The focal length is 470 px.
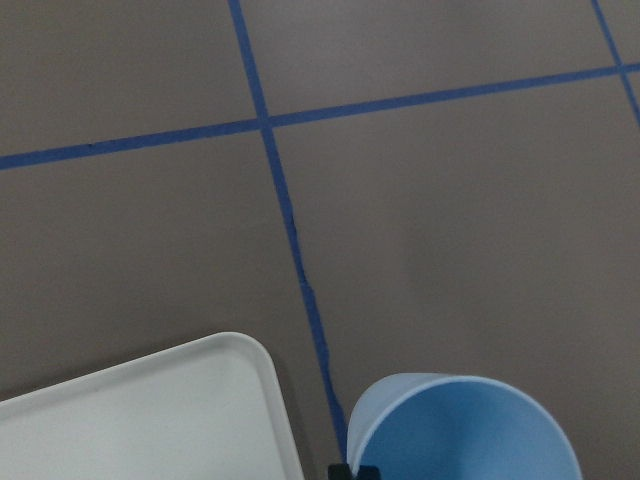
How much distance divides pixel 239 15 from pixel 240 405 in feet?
1.100

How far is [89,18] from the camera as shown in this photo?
1.245 ft

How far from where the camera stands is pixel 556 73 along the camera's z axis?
0.519m

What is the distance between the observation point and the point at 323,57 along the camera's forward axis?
1.431 ft

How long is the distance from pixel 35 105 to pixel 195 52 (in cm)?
13.3

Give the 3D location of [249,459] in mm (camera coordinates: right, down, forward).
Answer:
(-53, 161, 345)

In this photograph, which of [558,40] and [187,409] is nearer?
[187,409]

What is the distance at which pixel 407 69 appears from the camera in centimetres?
46.1

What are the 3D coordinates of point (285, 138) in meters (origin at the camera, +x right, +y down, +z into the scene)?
(-0.031, -0.091, 0.408)

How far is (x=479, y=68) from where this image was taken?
0.488 m

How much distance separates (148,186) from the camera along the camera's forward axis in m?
0.366

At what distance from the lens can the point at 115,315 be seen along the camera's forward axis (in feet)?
1.117

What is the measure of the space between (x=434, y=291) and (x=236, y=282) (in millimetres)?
177

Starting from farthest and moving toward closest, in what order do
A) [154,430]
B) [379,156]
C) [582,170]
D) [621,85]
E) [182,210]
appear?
[621,85]
[582,170]
[379,156]
[182,210]
[154,430]

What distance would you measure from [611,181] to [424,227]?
243 millimetres

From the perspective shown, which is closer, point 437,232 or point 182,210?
point 182,210

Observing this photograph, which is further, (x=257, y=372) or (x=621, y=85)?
(x=621, y=85)

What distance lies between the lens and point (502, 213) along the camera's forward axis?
0.459 metres

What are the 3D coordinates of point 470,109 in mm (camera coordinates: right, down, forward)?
(153, -136, 473)

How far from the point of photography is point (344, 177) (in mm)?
417

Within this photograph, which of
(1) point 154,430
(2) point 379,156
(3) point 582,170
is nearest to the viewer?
(1) point 154,430

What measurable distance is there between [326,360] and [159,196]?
0.614ft

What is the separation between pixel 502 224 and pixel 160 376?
13.29 inches
